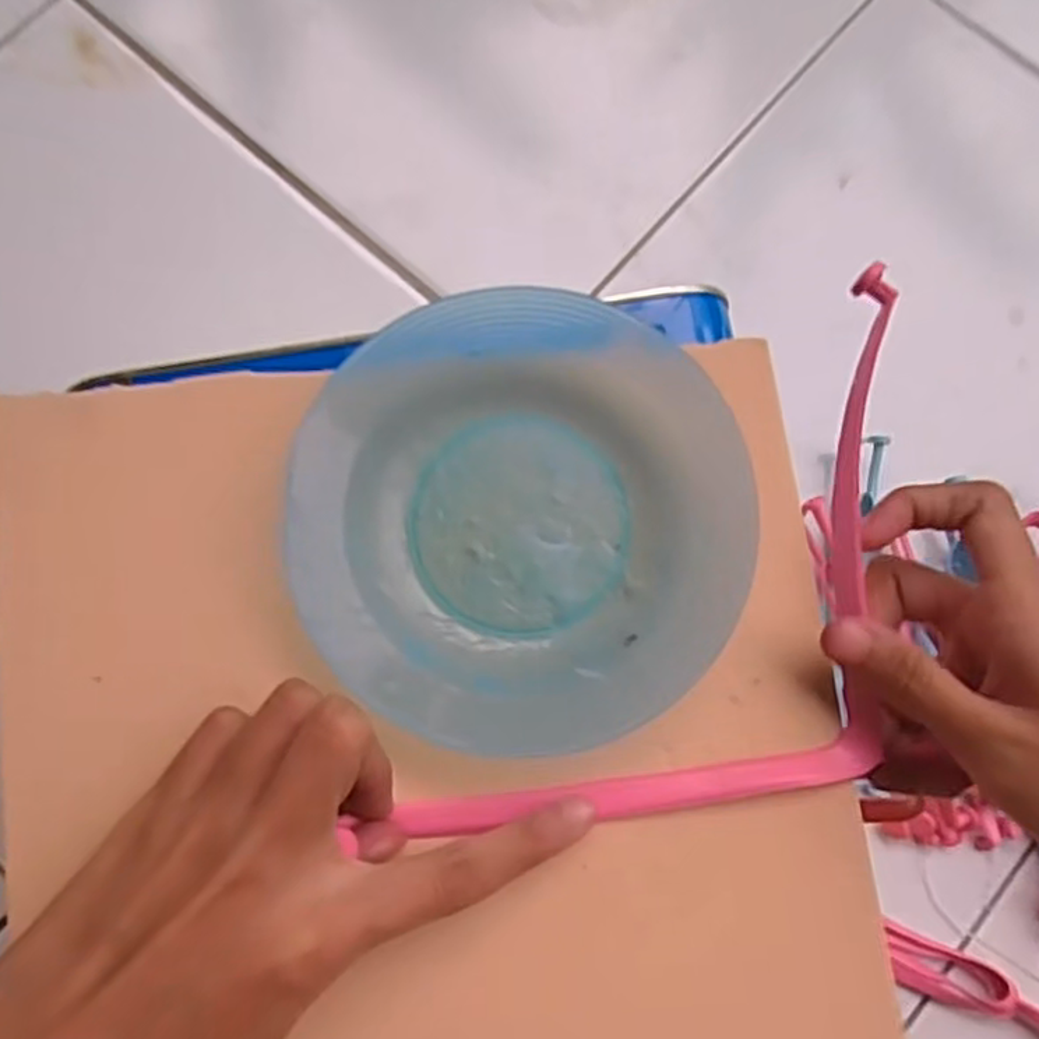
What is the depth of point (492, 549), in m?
0.243
